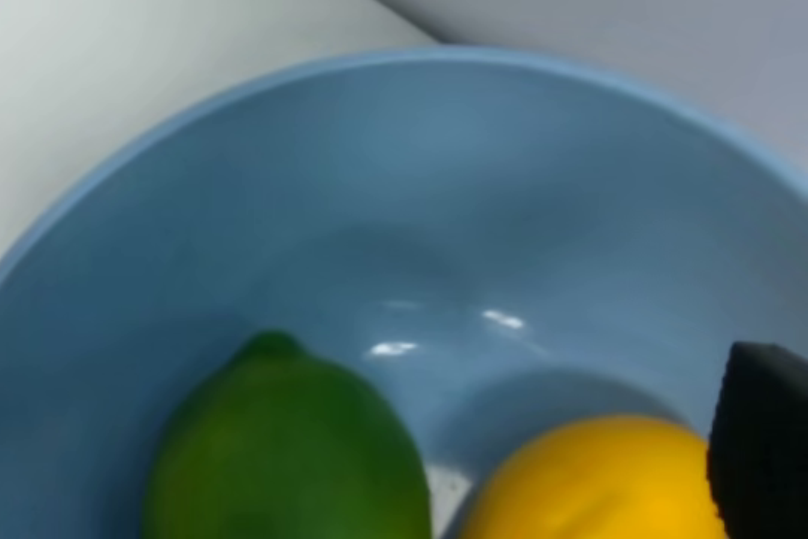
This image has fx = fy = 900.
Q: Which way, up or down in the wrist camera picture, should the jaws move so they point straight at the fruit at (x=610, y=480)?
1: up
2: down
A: 2
